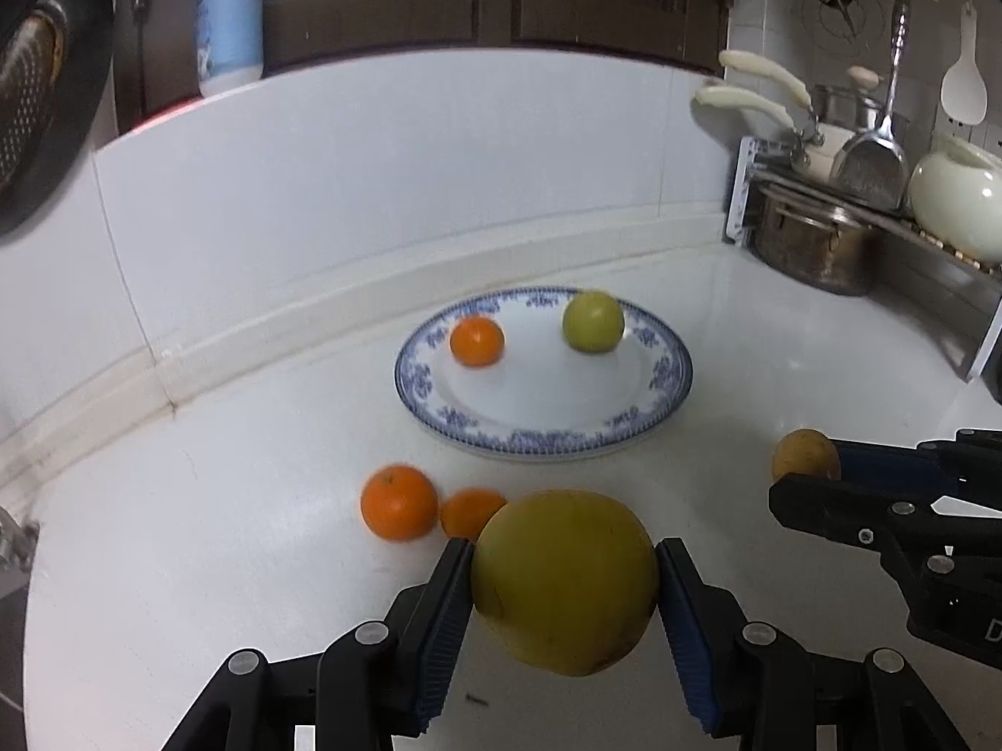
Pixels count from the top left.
Operator: If I'm setting the yellow-green fruit at (563, 565) down, will it need less room than the steel pot at (817, 243)?
Robot: Yes
Operator: If claim one is that the yellow-green fruit at (563, 565) is narrower than the steel pot at (817, 243) and claim two is that the yellow-green fruit at (563, 565) is wider than the steel pot at (817, 243), which is mistaken, claim two or claim one?
Robot: Claim two
Operator: After exchanging the two side halves of this picture, would the right half contain the steel pot at (817, 243)?
Robot: No
